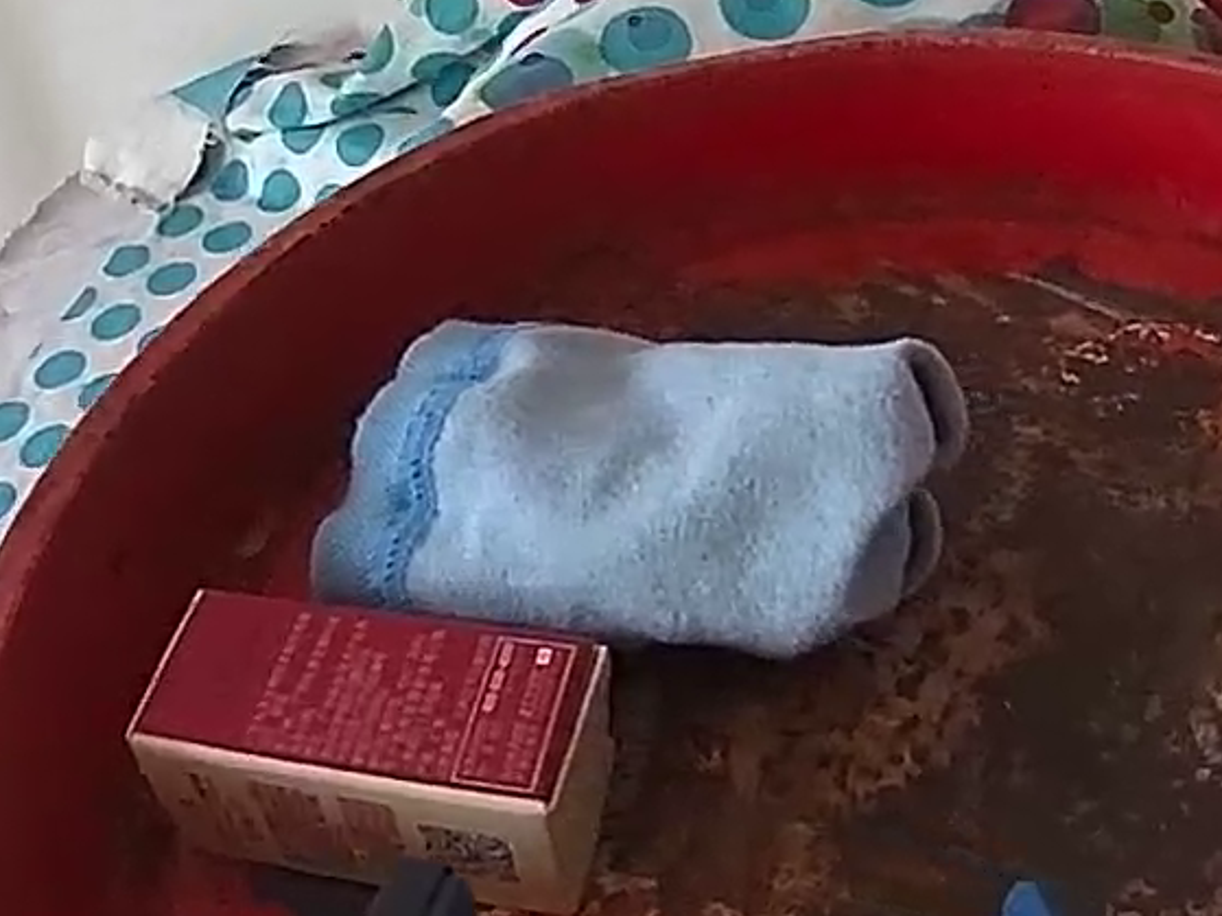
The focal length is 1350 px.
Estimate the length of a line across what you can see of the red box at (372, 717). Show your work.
Real size: about 3.9 cm
Endpoints: (346, 878), (390, 615)
Size in the image = sqrt((390 - 346)^2 + (878 - 615)^2) = 267 px
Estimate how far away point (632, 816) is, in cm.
20.1
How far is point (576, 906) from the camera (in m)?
0.188
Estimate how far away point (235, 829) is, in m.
0.186
